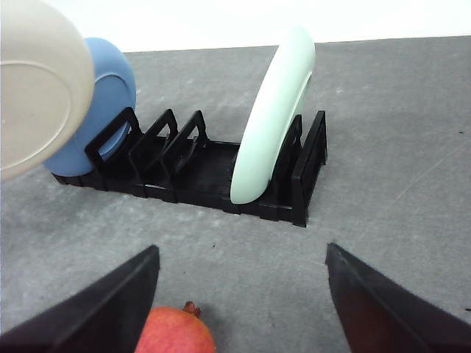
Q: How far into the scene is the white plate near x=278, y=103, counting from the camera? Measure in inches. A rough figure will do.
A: around 11 in
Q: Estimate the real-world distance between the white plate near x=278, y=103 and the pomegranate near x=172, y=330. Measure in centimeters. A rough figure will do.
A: around 20 cm
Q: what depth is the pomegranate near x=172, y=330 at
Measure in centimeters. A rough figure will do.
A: around 25 cm
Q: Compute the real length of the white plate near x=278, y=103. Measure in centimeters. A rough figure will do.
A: around 17 cm
